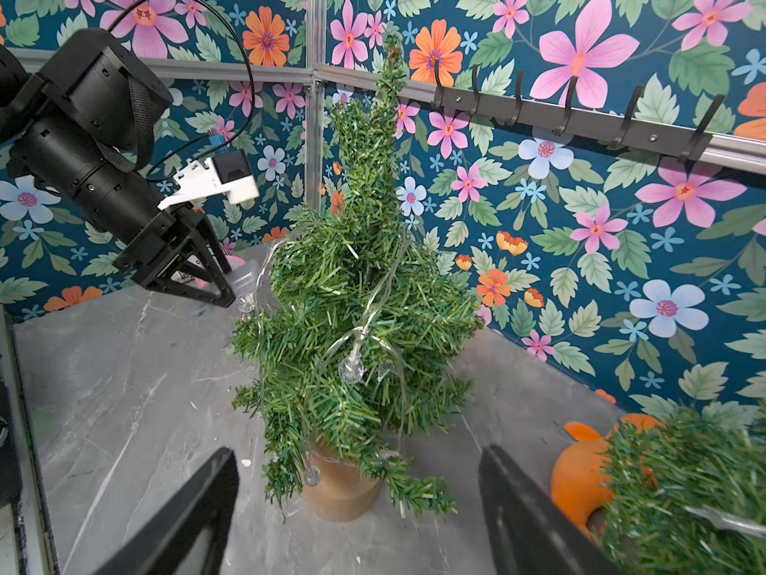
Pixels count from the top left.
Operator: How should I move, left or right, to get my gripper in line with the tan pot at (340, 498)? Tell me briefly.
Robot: Left, no doubt.
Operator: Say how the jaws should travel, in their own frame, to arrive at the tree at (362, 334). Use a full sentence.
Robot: It's 0.7 centimeters right, 3.9 centimeters down and 11.6 centimeters forward in the gripper's frame.
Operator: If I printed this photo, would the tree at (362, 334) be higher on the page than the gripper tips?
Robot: Yes.
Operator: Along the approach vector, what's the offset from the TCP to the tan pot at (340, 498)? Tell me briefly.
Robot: Approx. 16.2 centimeters.
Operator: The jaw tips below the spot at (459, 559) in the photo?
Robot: No.
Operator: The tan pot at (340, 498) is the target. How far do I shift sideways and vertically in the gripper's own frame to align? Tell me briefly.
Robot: Move 1.3 centimeters left and 28.4 centimeters down.
